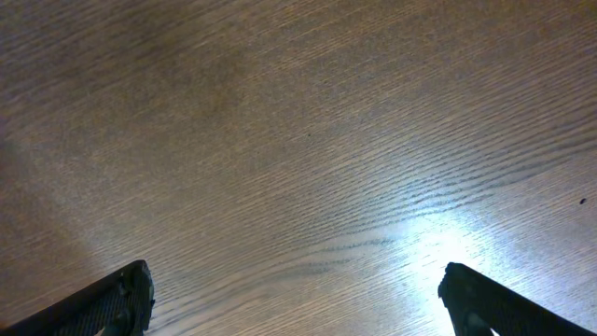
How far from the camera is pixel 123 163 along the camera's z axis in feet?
0.625

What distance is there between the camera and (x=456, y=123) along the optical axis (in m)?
0.199

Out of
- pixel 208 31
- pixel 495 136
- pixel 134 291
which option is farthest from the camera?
pixel 495 136

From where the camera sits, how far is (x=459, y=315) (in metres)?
0.085

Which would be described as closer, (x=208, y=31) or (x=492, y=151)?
(x=208, y=31)

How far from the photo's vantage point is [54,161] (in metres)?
0.188

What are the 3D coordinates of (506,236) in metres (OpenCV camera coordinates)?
(0.153, 0.051, 0.217)

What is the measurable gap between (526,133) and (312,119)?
0.146 meters

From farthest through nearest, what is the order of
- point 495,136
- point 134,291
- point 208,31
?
point 495,136 > point 208,31 > point 134,291

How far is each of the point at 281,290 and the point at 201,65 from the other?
0.160 meters

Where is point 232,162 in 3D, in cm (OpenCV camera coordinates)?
(-4.0, -0.3, 19.5)

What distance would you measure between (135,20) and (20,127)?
0.317 feet

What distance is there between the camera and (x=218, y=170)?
19.5 centimetres

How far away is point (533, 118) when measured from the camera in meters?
0.201

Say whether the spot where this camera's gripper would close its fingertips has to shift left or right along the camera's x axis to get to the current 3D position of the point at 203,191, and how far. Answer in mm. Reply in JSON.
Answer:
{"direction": "left", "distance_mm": 60}

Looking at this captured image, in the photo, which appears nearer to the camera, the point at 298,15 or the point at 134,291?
the point at 134,291

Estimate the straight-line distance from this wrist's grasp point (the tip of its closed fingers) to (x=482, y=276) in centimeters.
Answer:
5.2

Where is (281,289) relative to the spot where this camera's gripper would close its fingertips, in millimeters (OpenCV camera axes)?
(-10, 52, 120)

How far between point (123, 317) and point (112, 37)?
16.2 cm

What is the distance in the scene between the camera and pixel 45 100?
0.180 m

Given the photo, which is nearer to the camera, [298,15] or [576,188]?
[298,15]

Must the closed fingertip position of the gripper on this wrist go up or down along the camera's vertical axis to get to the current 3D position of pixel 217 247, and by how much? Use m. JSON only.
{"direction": "down", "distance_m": 0.020}

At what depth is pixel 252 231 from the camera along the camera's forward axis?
8.06 inches

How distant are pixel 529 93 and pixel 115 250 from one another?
294mm

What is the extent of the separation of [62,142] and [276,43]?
14.5 cm

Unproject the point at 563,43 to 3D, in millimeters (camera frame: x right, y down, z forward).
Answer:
(172, -79, 193)

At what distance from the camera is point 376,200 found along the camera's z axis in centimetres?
20.6
